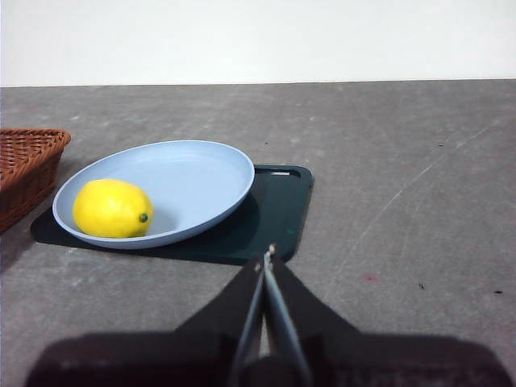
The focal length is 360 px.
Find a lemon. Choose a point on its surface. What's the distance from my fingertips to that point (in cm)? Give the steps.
Where the fingertips would meet: pixel (267, 279), depth ~ 12.3 cm
Lemon: pixel (111, 209), depth ~ 30.1 cm
Forward = object depth - fingertip depth = 30.1 - 12.3 = 17.8 cm
Right of the fingertips ~ -12.7 cm
Down from the fingertips ~ -1.6 cm
Total distance = sqrt(forward**2 + right**2 + down**2) = sqrt(17.8**2 + (-12.7)**2 + (-1.6)**2) = 21.9 cm
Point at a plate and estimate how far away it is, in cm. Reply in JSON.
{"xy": [201, 172], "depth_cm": 42.3}
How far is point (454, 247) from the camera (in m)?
0.307
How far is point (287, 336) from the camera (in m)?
0.086
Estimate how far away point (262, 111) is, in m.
0.620
